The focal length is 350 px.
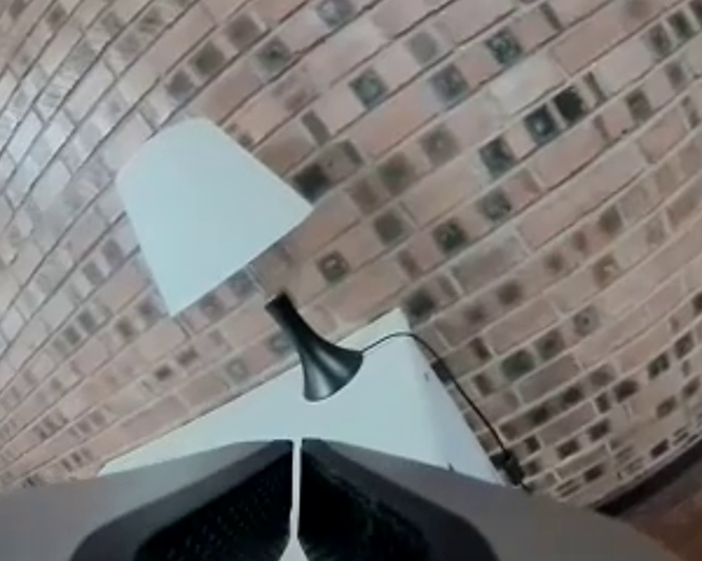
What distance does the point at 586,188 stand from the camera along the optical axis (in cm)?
48.1

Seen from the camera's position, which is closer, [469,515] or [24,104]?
[469,515]

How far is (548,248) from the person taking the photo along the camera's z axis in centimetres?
51.0

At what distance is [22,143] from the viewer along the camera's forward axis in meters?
0.480

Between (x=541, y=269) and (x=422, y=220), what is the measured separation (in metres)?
0.201

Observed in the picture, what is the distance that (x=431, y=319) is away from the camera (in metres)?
0.551

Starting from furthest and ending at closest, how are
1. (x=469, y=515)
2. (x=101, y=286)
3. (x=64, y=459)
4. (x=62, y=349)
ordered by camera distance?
(x=64, y=459)
(x=62, y=349)
(x=101, y=286)
(x=469, y=515)

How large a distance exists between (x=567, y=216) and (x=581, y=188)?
4.7 centimetres

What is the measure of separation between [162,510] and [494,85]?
0.558 m

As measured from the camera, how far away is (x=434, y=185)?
49.2 cm

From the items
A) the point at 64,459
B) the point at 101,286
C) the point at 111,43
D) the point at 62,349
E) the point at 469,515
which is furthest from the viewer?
the point at 64,459

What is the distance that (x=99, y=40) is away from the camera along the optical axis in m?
0.428

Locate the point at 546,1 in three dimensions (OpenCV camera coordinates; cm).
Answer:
(29.6, -39.4, 40.6)

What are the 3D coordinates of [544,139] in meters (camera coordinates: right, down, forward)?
(0.280, -0.198, 0.466)

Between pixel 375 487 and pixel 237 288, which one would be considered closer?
pixel 375 487

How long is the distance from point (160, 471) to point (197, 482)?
0.038ft

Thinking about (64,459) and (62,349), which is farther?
(64,459)

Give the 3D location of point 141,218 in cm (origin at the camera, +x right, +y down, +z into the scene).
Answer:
(-22.8, -6.8, 34.0)

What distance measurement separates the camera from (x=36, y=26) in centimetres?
41.1

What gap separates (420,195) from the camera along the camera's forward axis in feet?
1.632

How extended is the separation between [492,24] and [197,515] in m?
0.591

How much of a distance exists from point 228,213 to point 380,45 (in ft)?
1.074

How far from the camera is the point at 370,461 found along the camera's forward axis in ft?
0.297
